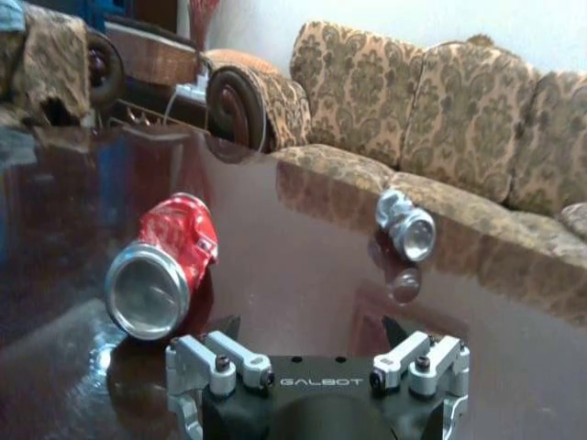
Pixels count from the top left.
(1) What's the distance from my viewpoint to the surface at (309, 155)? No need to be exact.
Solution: 1.3 m
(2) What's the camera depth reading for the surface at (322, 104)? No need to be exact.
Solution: 1.7 m
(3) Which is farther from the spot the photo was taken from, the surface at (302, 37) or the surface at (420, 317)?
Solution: the surface at (302, 37)
